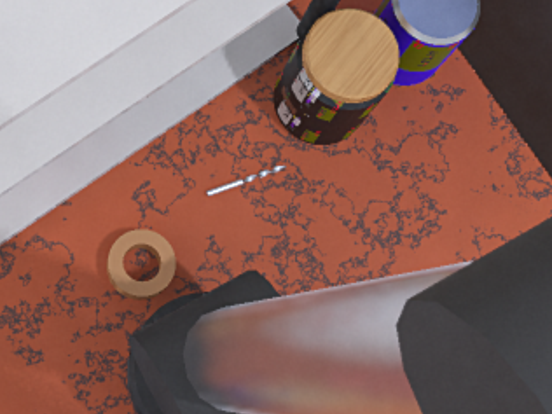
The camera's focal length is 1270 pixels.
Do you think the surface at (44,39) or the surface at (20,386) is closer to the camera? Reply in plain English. The nearer one is the surface at (44,39).
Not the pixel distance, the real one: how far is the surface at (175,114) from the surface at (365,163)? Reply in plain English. Around 0.173 m, point to point.
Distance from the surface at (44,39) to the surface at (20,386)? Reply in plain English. Close to 0.367 m.
